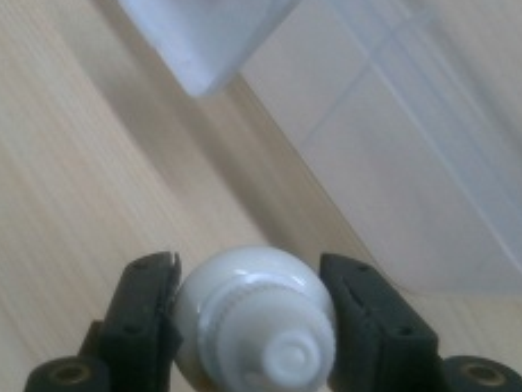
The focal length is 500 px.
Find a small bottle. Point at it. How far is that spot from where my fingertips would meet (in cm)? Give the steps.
Where the fingertips would meet: pixel (237, 286), depth ~ 11.2 cm
Small bottle: pixel (255, 320), depth ~ 7.7 cm
Ahead = object depth - fingertip depth = 7.7 - 11.2 = -3.5 cm
Right of the fingertips ~ 0.0 cm
Down from the fingertips ~ 0.3 cm
Distance = sqrt(ahead**2 + right**2 + down**2) = sqrt((-3.5)**2 + 0.0**2 + 0.3**2) = 3.5 cm
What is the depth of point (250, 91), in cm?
22.0
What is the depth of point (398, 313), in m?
0.080
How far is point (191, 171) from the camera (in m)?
0.215
